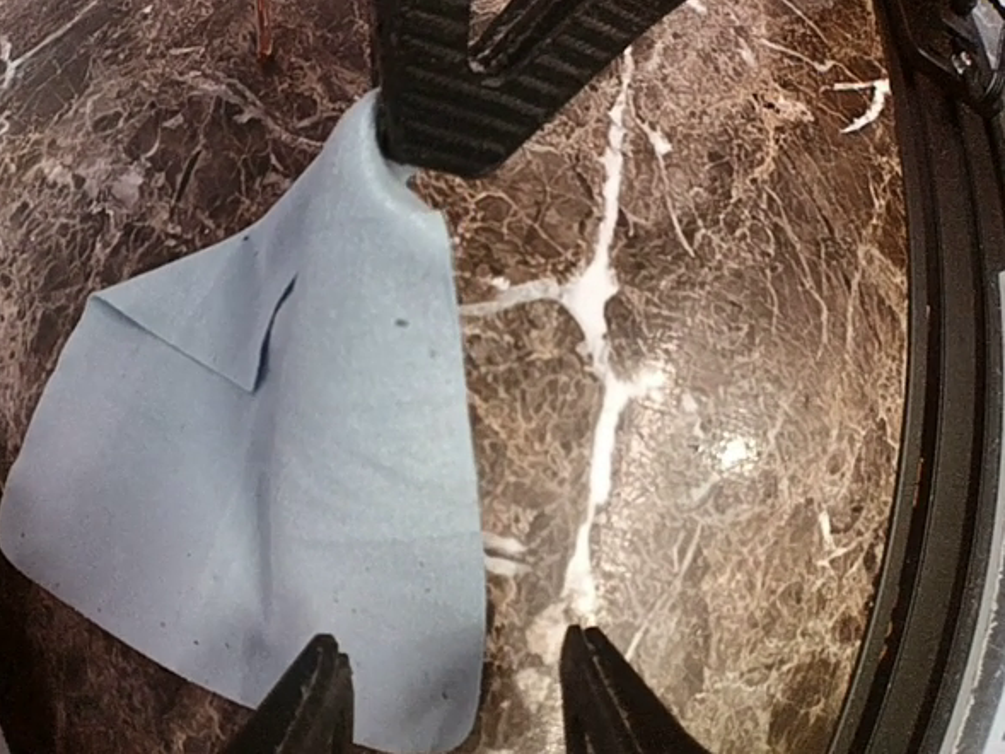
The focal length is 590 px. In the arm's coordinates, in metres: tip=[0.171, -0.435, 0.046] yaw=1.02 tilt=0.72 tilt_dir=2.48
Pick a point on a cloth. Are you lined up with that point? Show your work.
Cloth: at (241, 480)
Going straight down, the gripper lands at: (449, 634)
Error right in the image ~ -0.047 m
Error up in the image ~ 0.033 m
Image right, in the arm's axes = (cos(yaw), sin(yaw)) = (cos(1.02), sin(1.02)) = (0.523, 0.852)
Image up, in the arm's axes = (-sin(yaw), cos(yaw)) = (-0.852, 0.523)
Move = error right * image right + error up * image up = -0.047 * (0.523, 0.852) + 0.033 * (-0.852, 0.523) = (-0.053, -0.023) m
New position = tip + move = (0.171, -0.435) + (-0.053, -0.023) = (0.118, -0.458) m
Length of the move = sqrt((-0.053)**2 + (-0.023)**2) = 0.058 m
Lined up (within 0.02 m)? 0.058 >= 0.02, so no
